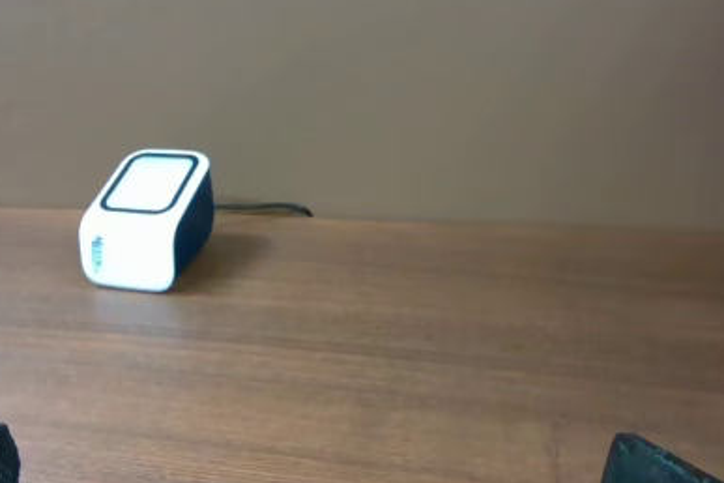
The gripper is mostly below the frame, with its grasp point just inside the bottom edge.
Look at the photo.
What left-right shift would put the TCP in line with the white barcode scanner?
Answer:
Looks like 13.6 centimetres to the left.
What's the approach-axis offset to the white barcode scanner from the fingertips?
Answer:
The white barcode scanner is 39.0 centimetres ahead.
